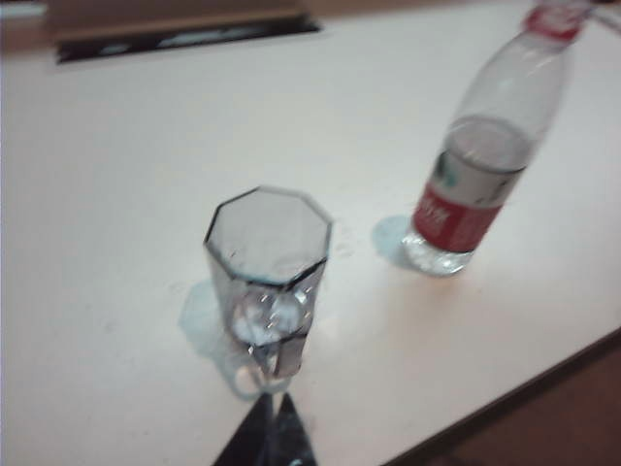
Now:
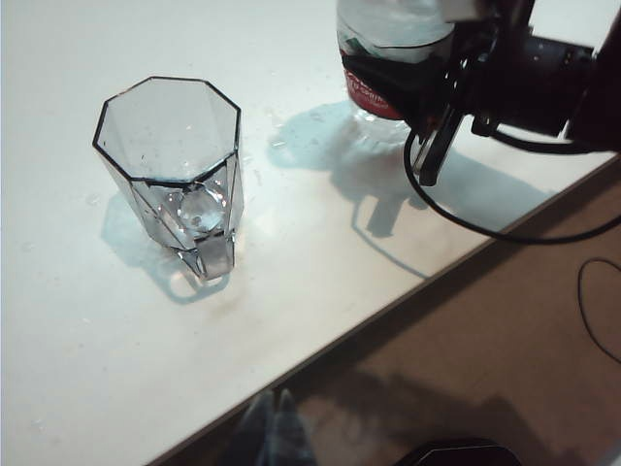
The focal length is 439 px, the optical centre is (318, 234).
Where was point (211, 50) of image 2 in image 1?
[290, 165]
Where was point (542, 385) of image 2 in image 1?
out of view
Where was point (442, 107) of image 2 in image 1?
moved
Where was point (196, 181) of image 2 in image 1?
[287, 285]
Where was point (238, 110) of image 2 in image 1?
[328, 225]
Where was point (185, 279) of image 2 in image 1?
[250, 375]
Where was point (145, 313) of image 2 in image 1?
[209, 405]
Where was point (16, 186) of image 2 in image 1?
[108, 269]
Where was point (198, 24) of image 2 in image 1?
[281, 142]
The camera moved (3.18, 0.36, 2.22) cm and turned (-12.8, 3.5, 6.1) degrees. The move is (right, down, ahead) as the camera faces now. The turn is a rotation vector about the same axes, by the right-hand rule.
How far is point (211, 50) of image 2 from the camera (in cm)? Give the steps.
Match in image 1: (290, 165)
Lens distortion: small
Without the rotation = (290, 165) rotated by (12.8, -3.5, -6.1) degrees = (247, 64)
Disparity in x = 247 - 211 = 36 px
Pixels from centre = 247 - 318 = -71 px
Depth = (focal length * move right - pixels from centre * move ahead) / disparity = (439 * 3.18 - (-71) * 2.22) / 36 = (1396.02 - (-157.62)) / 36 = 1553.64 / 36 = 43.2 cm
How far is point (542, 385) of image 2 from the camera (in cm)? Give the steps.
Match in image 1: out of view, so can't triangulate
Depth ~ 113.7 cm
